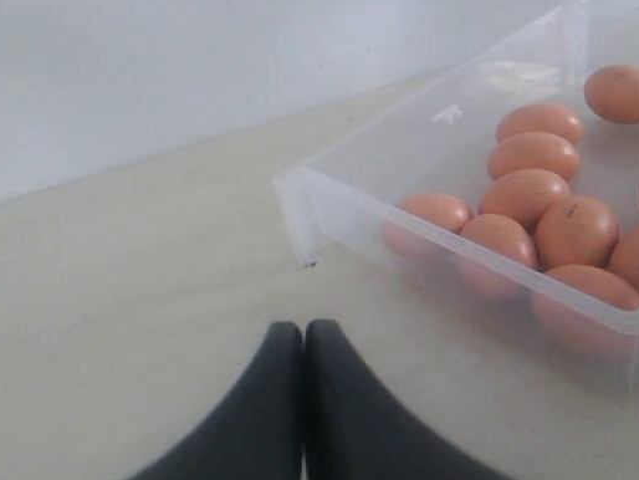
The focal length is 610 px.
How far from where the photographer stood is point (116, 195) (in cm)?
51.7

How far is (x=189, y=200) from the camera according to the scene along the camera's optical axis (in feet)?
1.578

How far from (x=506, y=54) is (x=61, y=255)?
0.355 metres

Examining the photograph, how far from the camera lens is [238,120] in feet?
1.824

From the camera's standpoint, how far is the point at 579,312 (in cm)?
24.5

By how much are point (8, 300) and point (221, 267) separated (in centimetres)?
15.5

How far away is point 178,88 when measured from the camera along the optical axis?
1.715 ft

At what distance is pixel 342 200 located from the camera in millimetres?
335

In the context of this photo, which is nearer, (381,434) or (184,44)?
(381,434)

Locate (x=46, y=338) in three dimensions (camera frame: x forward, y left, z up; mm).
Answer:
(380, 170, -61)

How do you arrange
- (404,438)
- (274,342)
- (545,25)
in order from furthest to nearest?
(545,25), (274,342), (404,438)

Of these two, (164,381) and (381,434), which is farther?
(164,381)

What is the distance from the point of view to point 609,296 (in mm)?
261

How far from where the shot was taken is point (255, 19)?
50.7 centimetres

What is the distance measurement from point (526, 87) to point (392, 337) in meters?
0.252

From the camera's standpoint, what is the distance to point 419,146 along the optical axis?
16.27 inches

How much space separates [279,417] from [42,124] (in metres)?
0.496

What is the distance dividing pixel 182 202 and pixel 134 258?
0.229 ft

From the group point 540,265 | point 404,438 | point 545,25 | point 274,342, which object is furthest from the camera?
point 545,25

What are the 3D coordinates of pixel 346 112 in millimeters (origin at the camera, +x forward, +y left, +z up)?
(552, -24, 115)

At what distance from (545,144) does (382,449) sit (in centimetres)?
31.7

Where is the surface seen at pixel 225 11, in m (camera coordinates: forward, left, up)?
(0.495, 0.077, 0.186)

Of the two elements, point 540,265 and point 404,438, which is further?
point 540,265
